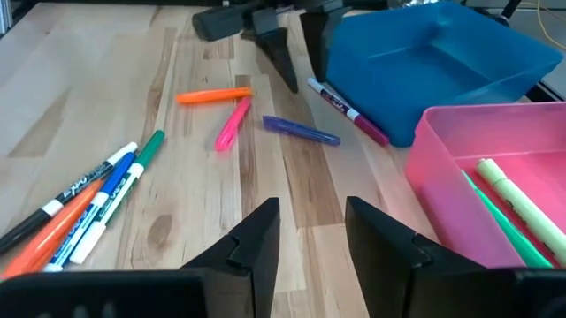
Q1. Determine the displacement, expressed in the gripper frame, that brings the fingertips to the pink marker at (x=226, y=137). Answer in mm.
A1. Go 74 millimeters to the left, 27 millimeters down and 186 millimeters forward.

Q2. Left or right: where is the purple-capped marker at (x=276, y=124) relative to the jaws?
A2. Confirmed: left.

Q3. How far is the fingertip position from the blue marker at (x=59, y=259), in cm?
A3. Distance is 20.2 centimeters.

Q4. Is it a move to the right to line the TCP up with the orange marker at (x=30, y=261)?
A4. no

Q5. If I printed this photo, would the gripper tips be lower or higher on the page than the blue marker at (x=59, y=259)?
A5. The gripper tips are higher in the photo.

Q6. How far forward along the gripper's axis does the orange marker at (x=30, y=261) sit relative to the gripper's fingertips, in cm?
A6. 6.4 centimeters ahead.

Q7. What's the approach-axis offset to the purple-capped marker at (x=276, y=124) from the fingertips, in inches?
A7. The purple-capped marker at (x=276, y=124): 8.3 inches.

